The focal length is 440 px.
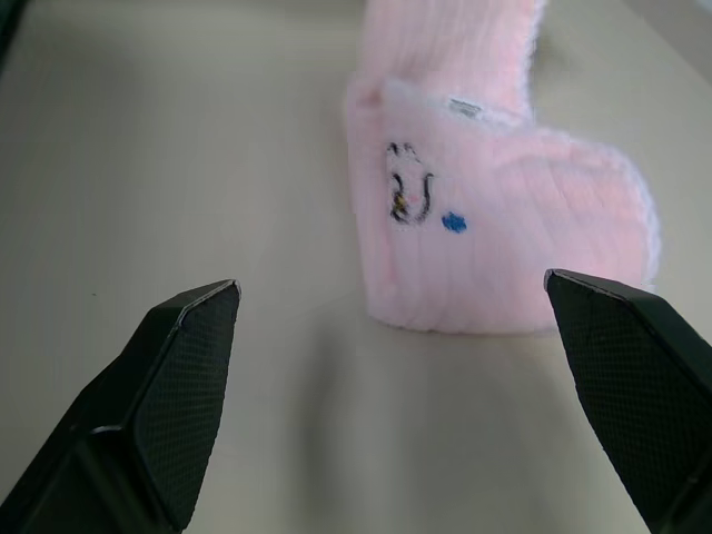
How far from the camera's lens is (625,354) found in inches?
2.87

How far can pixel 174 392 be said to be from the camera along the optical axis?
67 mm

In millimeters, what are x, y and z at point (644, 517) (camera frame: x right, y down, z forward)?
(45, 39, 67)

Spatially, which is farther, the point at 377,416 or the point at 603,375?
the point at 377,416

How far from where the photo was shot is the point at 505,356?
159 mm

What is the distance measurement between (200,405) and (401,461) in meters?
0.084

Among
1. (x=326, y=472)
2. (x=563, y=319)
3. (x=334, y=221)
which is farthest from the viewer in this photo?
(x=334, y=221)

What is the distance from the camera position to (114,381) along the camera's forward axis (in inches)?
2.39

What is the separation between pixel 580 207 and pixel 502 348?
0.070 meters

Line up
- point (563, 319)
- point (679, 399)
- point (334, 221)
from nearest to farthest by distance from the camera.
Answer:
point (679, 399), point (563, 319), point (334, 221)

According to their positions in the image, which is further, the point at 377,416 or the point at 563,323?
the point at 377,416

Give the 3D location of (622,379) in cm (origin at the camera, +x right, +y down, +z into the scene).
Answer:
(4.6, 1.9, 7.4)

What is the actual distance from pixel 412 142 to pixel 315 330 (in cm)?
9.5

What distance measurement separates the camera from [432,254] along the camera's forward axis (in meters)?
0.172

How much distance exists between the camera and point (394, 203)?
184mm

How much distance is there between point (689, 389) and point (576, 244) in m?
0.122

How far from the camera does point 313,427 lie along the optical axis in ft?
0.457

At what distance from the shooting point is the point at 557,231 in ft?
0.570

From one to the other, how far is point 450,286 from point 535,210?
0.049m

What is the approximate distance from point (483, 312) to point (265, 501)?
0.098m

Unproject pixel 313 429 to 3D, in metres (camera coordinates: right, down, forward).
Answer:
(-0.012, 0.052, 0.139)

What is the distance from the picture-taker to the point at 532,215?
177 millimetres

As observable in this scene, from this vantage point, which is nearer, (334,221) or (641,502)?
(641,502)
